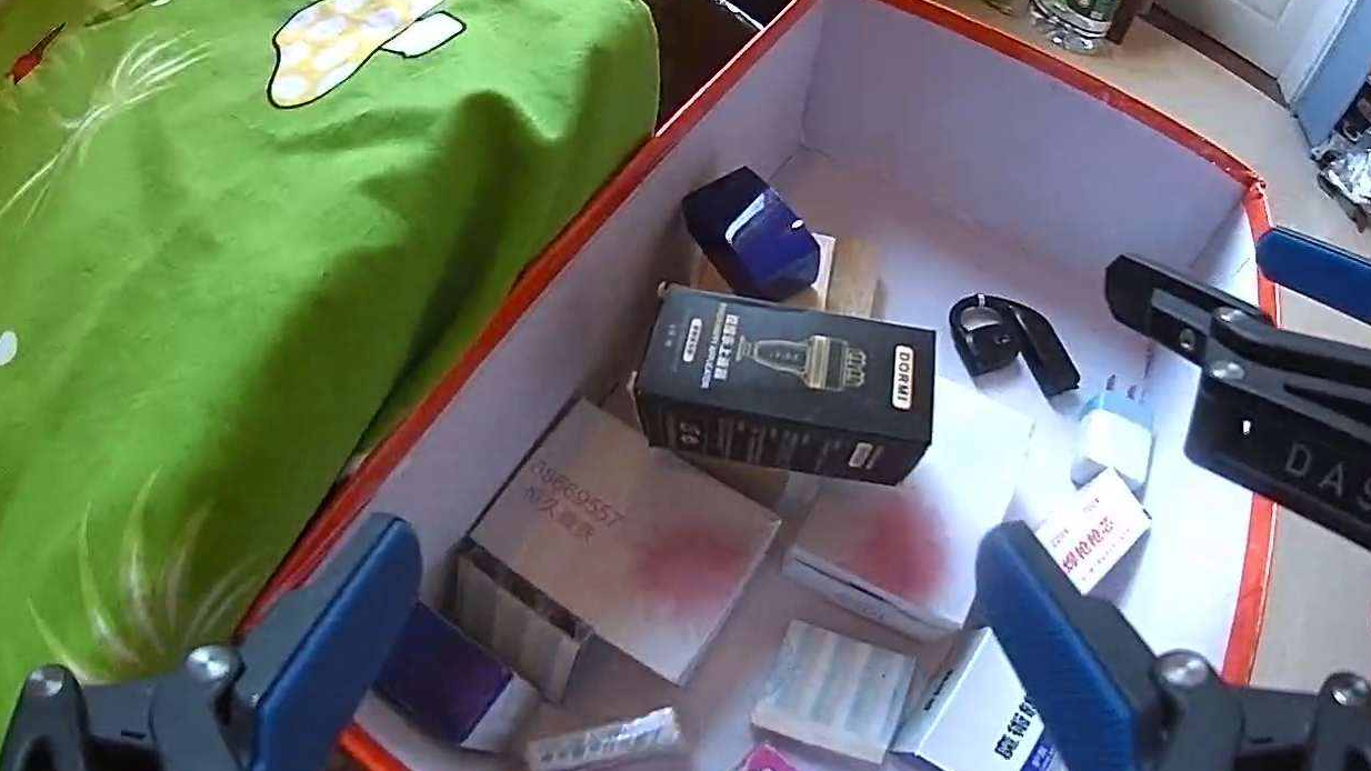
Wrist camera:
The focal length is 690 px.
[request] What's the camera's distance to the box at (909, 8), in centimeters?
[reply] It's 27.4 centimeters away.
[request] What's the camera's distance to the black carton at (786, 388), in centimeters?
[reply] It's 19.7 centimeters away.
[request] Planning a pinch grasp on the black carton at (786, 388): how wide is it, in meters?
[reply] I'd put it at 0.050 meters.
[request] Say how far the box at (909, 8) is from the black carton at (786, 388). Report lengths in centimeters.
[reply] Looks like 19.3 centimeters.
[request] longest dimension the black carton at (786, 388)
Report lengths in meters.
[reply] It comes to about 0.088 meters.
